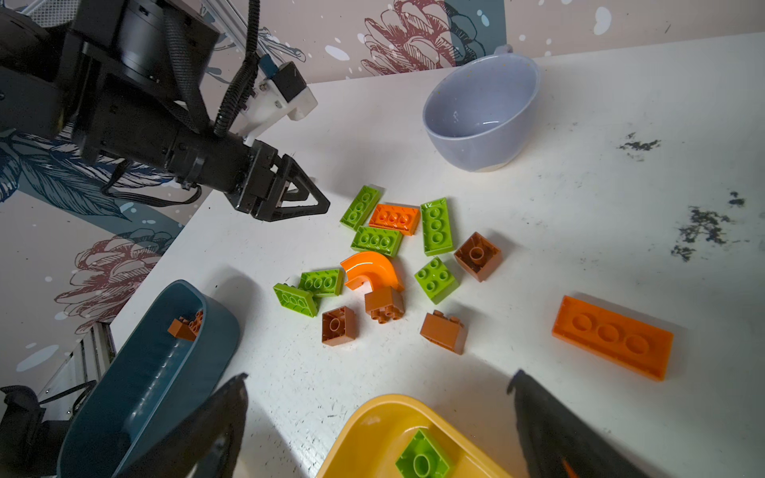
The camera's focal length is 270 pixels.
**Vector, fingertips to the curved orange arch, camera axes x right, y down, z forward, mm.**
(-16, -14, 232)

